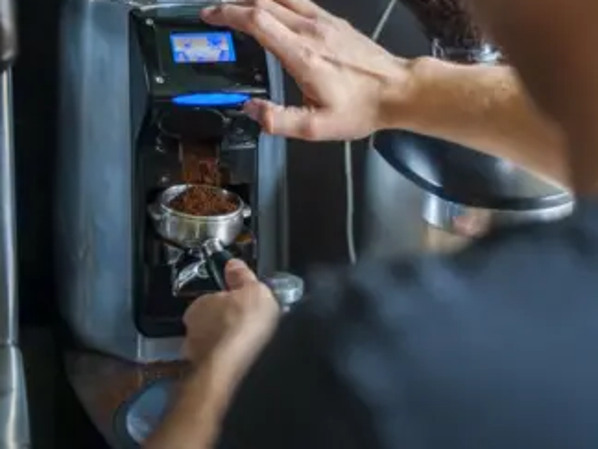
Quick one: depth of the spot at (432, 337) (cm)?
Its depth is about 108.0 centimetres.
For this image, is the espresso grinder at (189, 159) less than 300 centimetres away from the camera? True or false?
True.
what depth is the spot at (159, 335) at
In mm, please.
Roughly 1714 millimetres.
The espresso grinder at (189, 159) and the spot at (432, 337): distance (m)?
About 0.614 metres apart.
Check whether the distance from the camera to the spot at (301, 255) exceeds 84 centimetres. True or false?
True.
